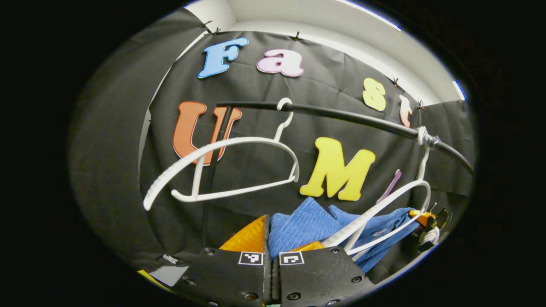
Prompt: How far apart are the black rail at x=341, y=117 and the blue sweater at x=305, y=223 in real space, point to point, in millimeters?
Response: 165 mm

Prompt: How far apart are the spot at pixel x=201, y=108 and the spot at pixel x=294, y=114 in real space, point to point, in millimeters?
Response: 383 mm

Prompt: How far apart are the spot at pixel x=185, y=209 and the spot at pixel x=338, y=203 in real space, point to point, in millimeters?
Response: 716 mm

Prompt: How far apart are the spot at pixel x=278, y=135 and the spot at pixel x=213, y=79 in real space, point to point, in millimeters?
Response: 493 mm

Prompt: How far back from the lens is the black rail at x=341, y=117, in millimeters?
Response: 172 mm

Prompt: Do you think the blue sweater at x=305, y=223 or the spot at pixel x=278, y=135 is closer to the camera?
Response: the blue sweater at x=305, y=223

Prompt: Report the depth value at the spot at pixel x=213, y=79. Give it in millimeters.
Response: 461 mm

